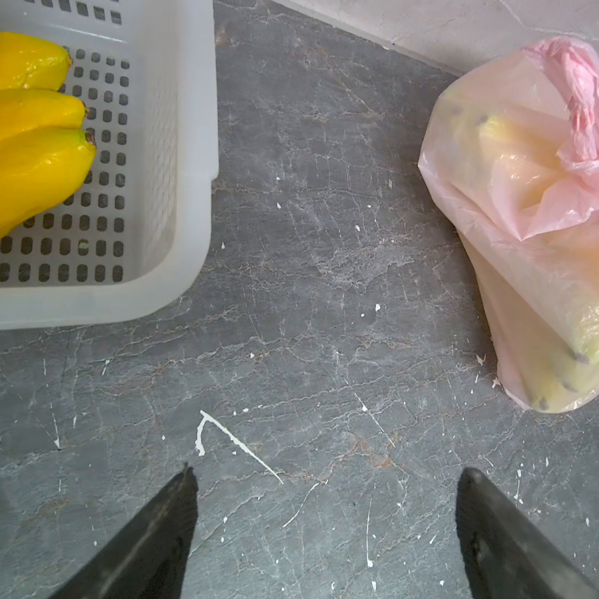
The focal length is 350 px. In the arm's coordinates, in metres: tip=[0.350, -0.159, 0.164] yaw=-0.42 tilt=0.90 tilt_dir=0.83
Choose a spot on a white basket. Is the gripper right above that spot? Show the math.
White basket: at (105, 258)
Going straight down, the gripper lands at: (240, 464)
Error right in the picture: about -0.097 m
Error up in the picture: about 0.115 m
Picture right, in the arm's axes = (cos(yaw), sin(yaw)) = (cos(-0.42), sin(-0.42)) = (0.913, -0.408)
Picture up, in the arm's axes = (-sin(yaw), cos(yaw)) = (0.408, 0.913)
Move = error right * picture right + error up * picture up = -0.097 * (0.913, -0.408) + 0.115 * (0.408, 0.913) = (-0.042, 0.145) m
Target = tip + move = (0.350, -0.159) + (-0.042, 0.145) = (0.308, -0.014) m
Length of the move = sqrt((-0.042)^2 + 0.145^2) = 0.151 m
Lined up (within 0.02 m)? 0.151 >= 0.02, so no
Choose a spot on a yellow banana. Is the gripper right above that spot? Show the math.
Yellow banana: at (1, 63)
Going straight down, the gripper lands at: (240, 464)
Error right in the picture: about -0.149 m
Error up in the picture: about 0.181 m
Picture right, in the arm's axes = (cos(yaw), sin(yaw)) = (cos(-0.42), sin(-0.42)) = (0.913, -0.408)
Picture up, in the arm's axes = (-sin(yaw), cos(yaw)) = (0.408, 0.913)
Move = error right * picture right + error up * picture up = -0.149 * (0.913, -0.408) + 0.181 * (0.408, 0.913) = (-0.062, 0.226) m
Target = tip + move = (0.350, -0.159) + (-0.062, 0.226) = (0.288, 0.067) m
Length of the move = sqrt((-0.062)^2 + 0.226^2) = 0.234 m
Lined up (within 0.02 m)? 0.234 >= 0.02, so no
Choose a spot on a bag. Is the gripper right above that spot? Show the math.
Bag: at (565, 174)
Going straight down, the gripper lands at: (240, 464)
Error right in the picture: about 0.178 m
Error up in the picture: about 0.169 m
Picture right, in the arm's axes = (cos(yaw), sin(yaw)) = (cos(-0.42), sin(-0.42)) = (0.913, -0.408)
Picture up, in the arm's axes = (-sin(yaw), cos(yaw)) = (0.408, 0.913)
Move = error right * picture right + error up * picture up = 0.178 * (0.913, -0.408) + 0.169 * (0.408, 0.913) = (0.231, 0.082) m
Target = tip + move = (0.350, -0.159) + (0.231, 0.082) = (0.581, -0.077) m
Length of the move = sqrt(0.231^2 + 0.082^2) = 0.245 m
Lined up (within 0.02 m)? 0.245 >= 0.02, so no
